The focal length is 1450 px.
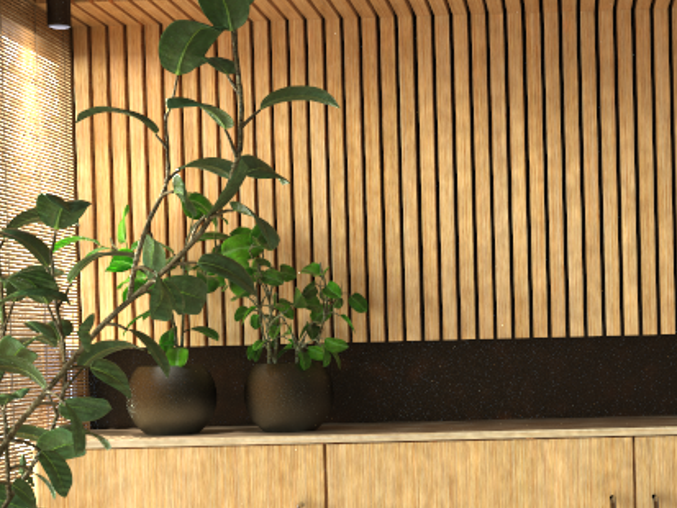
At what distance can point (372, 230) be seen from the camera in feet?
21.2

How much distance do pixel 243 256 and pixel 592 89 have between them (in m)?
1.68

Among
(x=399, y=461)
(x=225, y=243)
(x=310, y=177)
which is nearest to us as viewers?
(x=399, y=461)

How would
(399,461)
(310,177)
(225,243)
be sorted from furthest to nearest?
(310,177) → (225,243) → (399,461)

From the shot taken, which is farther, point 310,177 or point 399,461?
point 310,177

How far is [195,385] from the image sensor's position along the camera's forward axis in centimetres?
612

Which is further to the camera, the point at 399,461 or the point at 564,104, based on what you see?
the point at 564,104

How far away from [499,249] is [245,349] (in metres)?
1.27

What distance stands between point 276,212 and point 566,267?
1345mm

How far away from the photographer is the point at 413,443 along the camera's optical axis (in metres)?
5.78

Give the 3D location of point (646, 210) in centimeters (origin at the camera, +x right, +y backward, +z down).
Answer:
(134, -629, -19)

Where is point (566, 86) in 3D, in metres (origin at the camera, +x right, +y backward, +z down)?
(1.00, -6.37, -0.74)

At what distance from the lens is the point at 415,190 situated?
21.2 feet

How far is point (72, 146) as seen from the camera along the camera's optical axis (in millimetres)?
6694

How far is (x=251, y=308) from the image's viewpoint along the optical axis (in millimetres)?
6165

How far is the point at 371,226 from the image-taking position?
6.47m

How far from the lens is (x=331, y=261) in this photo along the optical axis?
6.69 metres

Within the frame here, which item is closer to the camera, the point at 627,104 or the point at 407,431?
the point at 407,431

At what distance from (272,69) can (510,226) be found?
4.12ft

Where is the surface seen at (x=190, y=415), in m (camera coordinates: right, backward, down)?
(-0.61, -6.11, 0.67)

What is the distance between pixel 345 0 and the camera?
6.20 meters

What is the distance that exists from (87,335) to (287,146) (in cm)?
280

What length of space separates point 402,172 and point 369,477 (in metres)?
1.42
